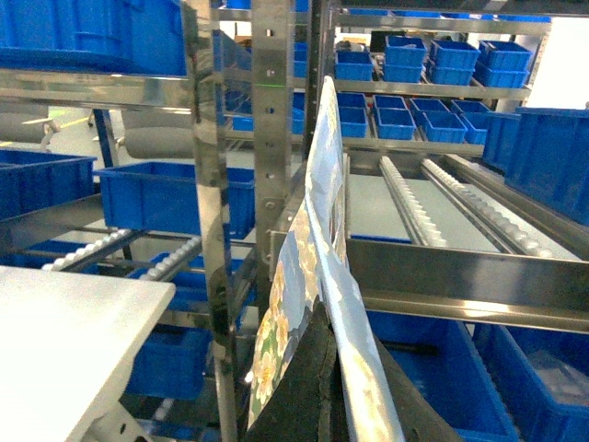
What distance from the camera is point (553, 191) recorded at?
704 mm

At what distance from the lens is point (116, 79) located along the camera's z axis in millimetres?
476

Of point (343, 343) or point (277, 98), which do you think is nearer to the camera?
point (343, 343)

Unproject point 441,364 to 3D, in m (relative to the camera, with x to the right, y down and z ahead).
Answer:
(0.398, 0.383, 1.048)

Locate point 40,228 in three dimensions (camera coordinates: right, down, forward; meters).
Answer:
(-0.749, -0.002, 1.057)

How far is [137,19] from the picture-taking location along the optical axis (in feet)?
1.742

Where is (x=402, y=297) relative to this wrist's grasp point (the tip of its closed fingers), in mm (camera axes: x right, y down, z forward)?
(124, 67, 384)

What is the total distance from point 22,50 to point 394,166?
0.915m

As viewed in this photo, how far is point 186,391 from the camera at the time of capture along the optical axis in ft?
3.147

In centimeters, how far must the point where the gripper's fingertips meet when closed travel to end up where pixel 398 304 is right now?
40.5

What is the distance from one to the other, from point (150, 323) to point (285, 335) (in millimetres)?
511

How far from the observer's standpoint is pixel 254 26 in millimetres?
471

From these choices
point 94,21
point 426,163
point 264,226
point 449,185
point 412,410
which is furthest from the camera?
point 426,163

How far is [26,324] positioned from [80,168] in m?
0.909

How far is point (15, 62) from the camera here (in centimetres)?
50.9

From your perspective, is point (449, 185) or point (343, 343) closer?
point (343, 343)

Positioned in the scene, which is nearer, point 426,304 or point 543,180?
point 426,304

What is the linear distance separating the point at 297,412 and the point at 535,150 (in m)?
0.888

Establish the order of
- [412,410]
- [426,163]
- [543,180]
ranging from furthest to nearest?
[426,163], [543,180], [412,410]

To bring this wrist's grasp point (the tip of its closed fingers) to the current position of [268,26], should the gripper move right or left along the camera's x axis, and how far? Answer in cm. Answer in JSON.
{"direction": "left", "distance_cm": 5.1}

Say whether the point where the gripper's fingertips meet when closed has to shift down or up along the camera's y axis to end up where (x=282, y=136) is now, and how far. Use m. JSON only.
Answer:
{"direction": "up", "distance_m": 0.155}

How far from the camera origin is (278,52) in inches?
18.98

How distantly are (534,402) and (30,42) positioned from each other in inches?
45.01

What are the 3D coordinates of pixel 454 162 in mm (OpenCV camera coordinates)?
(493, -216, 1190)

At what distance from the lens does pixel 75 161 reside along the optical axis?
49.62 inches

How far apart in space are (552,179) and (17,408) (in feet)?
2.982

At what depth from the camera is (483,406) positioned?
80.4 cm
